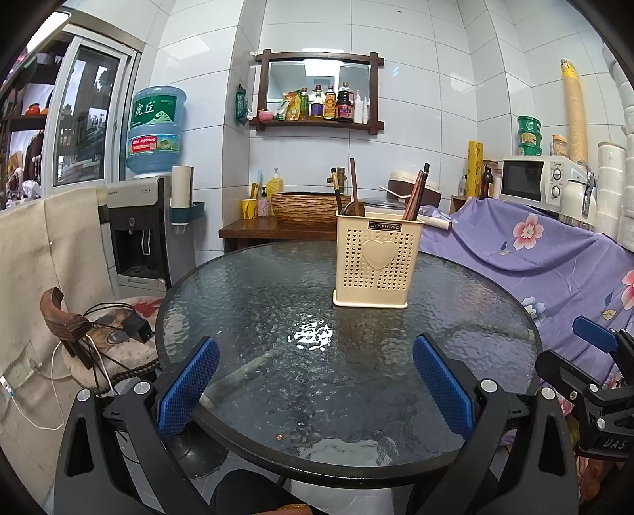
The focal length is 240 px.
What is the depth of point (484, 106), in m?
1.048
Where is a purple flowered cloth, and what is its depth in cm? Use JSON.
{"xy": [518, 240], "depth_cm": 72.7}
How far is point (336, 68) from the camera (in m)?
1.124
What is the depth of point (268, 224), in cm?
110.5
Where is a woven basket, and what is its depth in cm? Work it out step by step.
Location: (298, 208)
Edges: (304, 192), (304, 226)
Apparent size = 226 − 192 = 34 px
Real size ≈ 14.7 cm
Depth = focal length × real size ÷ apparent size = 240 × 14.7 ÷ 34 = 103.8 cm
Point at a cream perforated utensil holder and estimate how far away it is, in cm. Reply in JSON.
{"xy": [377, 247], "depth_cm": 37.5}
